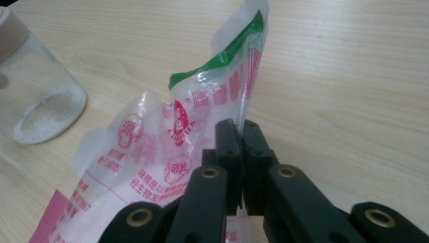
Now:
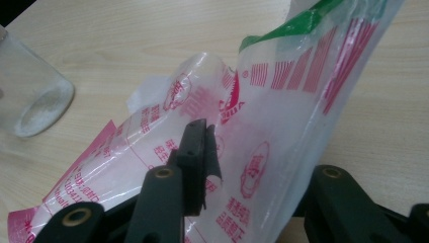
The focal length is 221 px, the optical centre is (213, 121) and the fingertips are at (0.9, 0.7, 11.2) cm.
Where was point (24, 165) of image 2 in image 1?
[15, 180]
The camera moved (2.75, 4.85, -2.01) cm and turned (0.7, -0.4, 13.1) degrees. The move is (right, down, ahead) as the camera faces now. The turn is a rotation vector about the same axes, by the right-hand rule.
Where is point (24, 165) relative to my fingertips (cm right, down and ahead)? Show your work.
Match in image 1: (15, 180)
Lens distortion: small
Corrected for the turn = (15, 180) rotated by (-0.7, 0.4, -13.1) degrees = (36, 226)
Disparity in y = 226 − 165 = 61 px
Pixels from centre = 226 − 121 = 105 px
Depth = (focal length × move down − pixels from centre × move ahead) ÷ disparity = (221 × 4.85 − 105 × (-2.01)) ÷ 61 = (1071.85 − (-211.05)) ÷ 61 = 1282.9 ÷ 61 = 21.0 cm
Right of the camera ≈ -18.2 cm
Down from the camera ≈ 4.3 cm
Offset = (right, down, depth) − fingertips = (-18.2, 4.3, 21.0) − (0.9, 0.7, 11.2) = (-19.1, 3.6, 9.8) cm
Between the fingers? no
